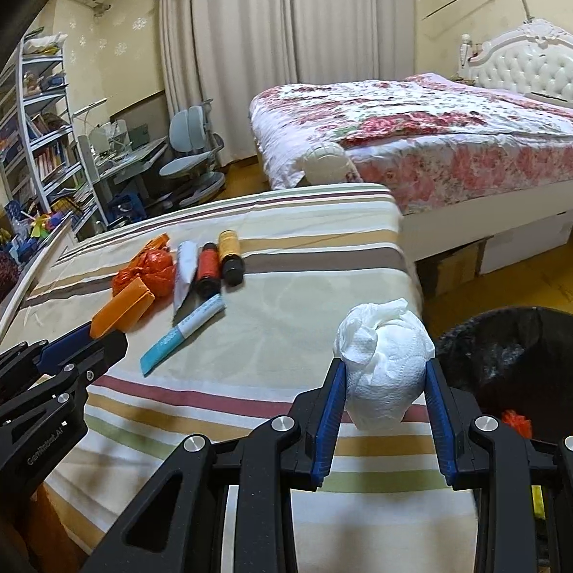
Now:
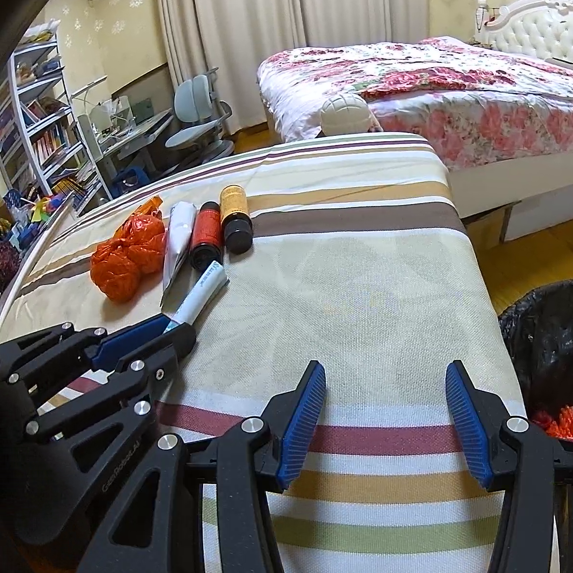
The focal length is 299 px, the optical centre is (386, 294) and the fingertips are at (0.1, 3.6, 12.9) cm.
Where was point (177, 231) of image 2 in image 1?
[186, 265]
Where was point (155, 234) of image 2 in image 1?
[167, 266]
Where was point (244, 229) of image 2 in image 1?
[238, 267]
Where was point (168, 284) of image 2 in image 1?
[178, 306]
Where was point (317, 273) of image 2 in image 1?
[292, 302]
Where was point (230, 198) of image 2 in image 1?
[227, 241]
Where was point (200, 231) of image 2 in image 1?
[204, 267]
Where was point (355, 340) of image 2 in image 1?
[317, 349]
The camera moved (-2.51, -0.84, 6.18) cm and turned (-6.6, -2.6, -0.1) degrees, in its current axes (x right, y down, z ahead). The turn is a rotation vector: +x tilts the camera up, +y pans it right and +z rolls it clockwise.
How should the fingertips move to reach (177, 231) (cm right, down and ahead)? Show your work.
Match in image 1: (186, 265)
Lens distortion: too large to triangulate
Depth ≈ 17.2 cm
Right of the camera ≈ -15.0 cm
Down from the camera ≈ -4.5 cm
Offset = (right, down, depth) − fingertips = (-15.0, -4.5, 17.2) − (0.1, 3.6, 12.9) = (-15.1, -8.1, 4.3) cm
Between the fingers? no
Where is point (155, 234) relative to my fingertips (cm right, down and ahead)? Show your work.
Match in image 1: (167, 266)
Lens distortion: noticeable, but triangulation still works here
Corrected for the turn = (167, 266) rotated by (6.6, 2.6, 0.1) degrees = (184, 232)
Parallax in x = 184 − 155 = 29 px
Pixels from centre = 184 − 386 = -202 px
Depth = (focal length × move right − pixels from centre × move ahead) / parallax = (299 × (-2.51) − (-202) × 6.18) / 29 = (-750.49 − (-1248.36)) / 29 = 497.87 / 29 = 17.2 cm
Right of the camera ≈ -17.4 cm
Down from the camera ≈ -4.5 cm
Offset = (right, down, depth) − fingertips = (-17.4, -4.5, 17.2) − (0.1, 3.6, 12.9) = (-17.5, -8.1, 4.3) cm
Between the fingers? no
